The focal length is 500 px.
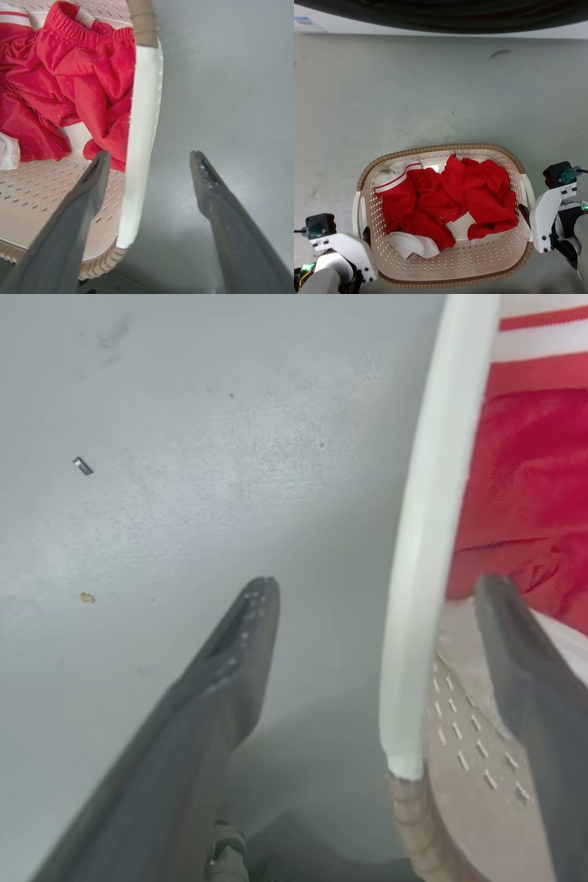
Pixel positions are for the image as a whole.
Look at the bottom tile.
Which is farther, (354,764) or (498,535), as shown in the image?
(354,764)

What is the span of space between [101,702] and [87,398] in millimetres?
189

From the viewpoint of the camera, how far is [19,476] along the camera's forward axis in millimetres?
328

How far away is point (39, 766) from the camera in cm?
37.7

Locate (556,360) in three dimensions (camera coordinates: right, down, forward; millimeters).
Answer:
(89, -78, 153)

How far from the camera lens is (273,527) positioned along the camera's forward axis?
0.979 feet

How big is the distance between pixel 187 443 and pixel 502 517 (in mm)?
185

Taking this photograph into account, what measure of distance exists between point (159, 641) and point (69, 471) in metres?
0.12

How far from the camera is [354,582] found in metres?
0.30

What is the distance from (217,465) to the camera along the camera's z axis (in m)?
0.30

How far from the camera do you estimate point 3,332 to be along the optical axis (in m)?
0.31

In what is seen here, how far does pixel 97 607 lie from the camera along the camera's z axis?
33.8 cm

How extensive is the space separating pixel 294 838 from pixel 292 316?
0.33 metres

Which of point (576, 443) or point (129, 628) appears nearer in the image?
point (576, 443)

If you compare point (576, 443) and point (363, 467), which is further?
point (363, 467)

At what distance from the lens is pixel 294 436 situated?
11.11 inches

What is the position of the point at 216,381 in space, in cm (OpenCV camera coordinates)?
(-4.2, -11.6, 28.4)
